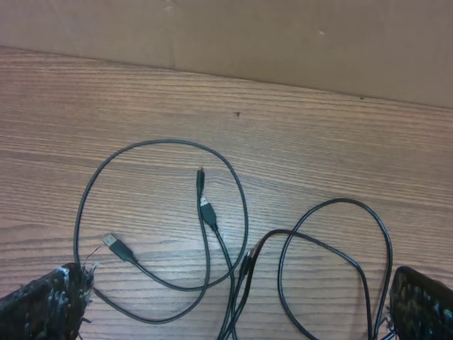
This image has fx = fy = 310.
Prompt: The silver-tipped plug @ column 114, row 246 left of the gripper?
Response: Yep

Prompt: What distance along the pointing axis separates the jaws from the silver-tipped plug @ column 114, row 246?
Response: Around 23.0 cm to go.

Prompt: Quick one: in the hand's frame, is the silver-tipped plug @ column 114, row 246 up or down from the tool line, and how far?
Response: It's 17.4 cm down.

